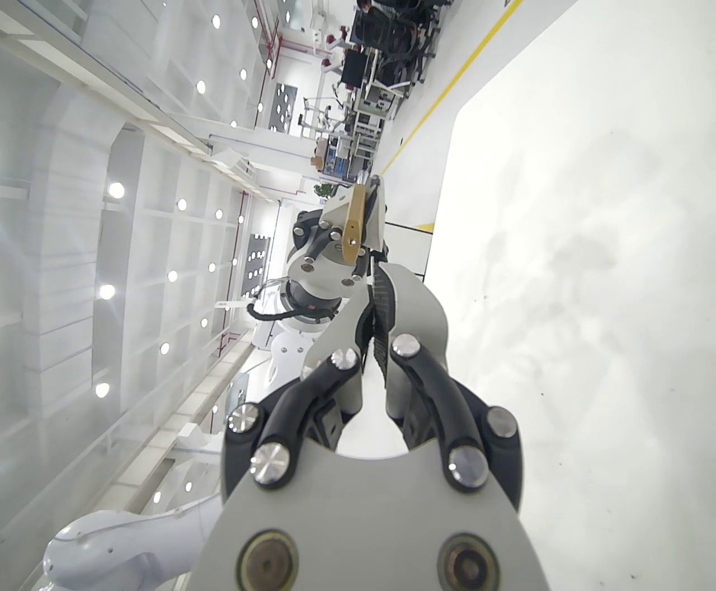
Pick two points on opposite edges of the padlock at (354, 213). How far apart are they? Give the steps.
Physical span ≈ 5.4 cm
Edge pixels: (348, 263), (358, 184)
Span in pixels = √((358 - 348)² + (263 - 184)²) = 80 px
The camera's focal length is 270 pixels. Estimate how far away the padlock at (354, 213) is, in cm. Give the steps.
Depth = focal length × physical span / span in pixels = 270 × 5.4 / 80 = 18.2 cm
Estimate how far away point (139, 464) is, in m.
3.687
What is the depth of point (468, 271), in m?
0.403
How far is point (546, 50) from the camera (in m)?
0.302
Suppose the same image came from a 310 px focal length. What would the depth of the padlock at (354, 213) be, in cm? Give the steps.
Depth = focal length × physical span / span in pixels = 310 × 5.4 / 80 = 20.9 cm
